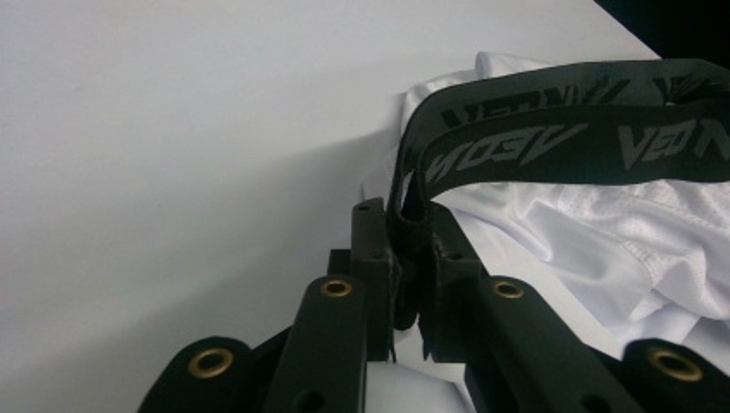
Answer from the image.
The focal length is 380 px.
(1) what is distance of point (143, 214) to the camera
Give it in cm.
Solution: 11.6 cm
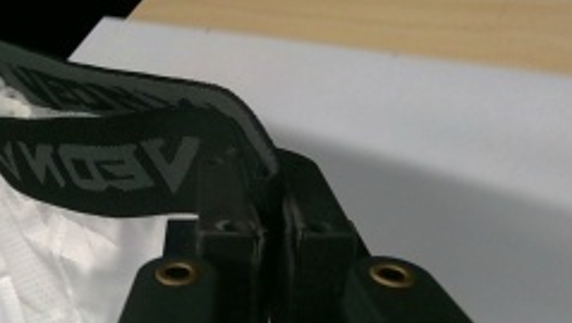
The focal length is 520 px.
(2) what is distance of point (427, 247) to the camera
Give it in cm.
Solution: 27.9 cm
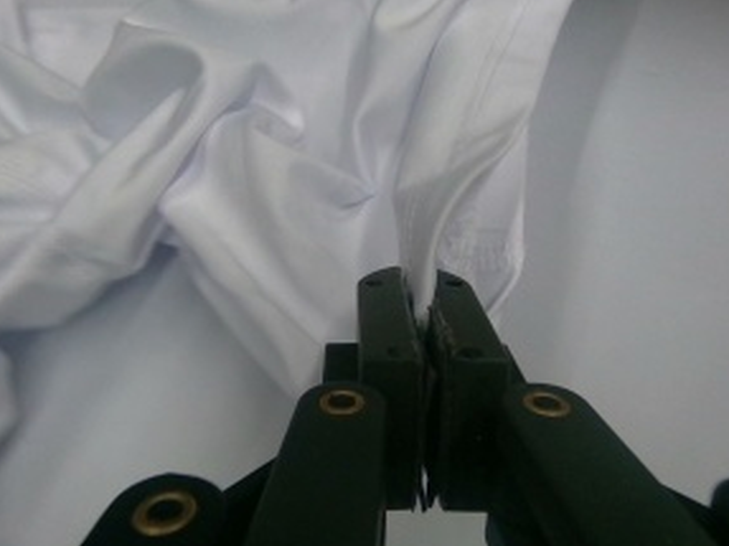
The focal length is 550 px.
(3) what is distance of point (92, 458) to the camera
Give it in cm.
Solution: 15.7 cm
